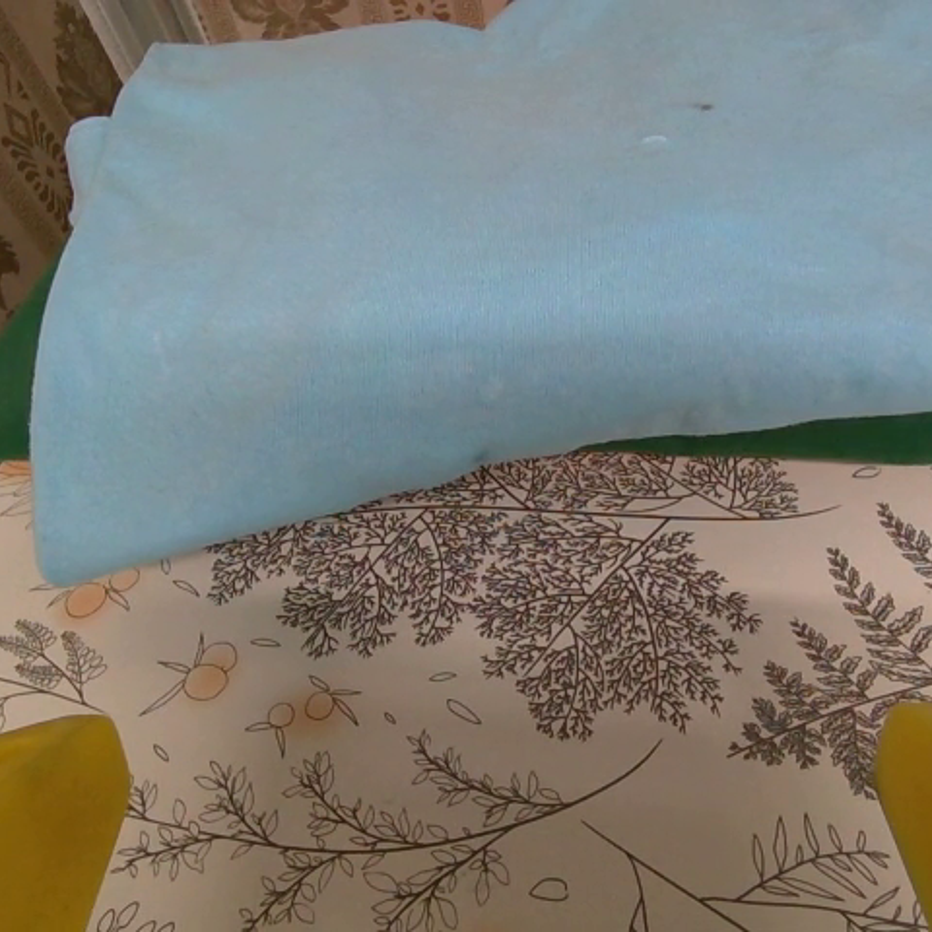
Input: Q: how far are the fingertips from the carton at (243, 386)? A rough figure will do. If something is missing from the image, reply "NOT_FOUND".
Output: NOT_FOUND
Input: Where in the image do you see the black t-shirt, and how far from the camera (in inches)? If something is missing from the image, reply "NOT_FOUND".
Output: NOT_FOUND
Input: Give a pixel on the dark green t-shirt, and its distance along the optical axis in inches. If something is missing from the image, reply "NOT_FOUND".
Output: (866, 433), 7 inches
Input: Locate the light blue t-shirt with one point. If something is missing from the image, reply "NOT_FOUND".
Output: (536, 255)
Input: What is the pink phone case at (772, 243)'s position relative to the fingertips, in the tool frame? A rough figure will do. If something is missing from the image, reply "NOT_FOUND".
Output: NOT_FOUND
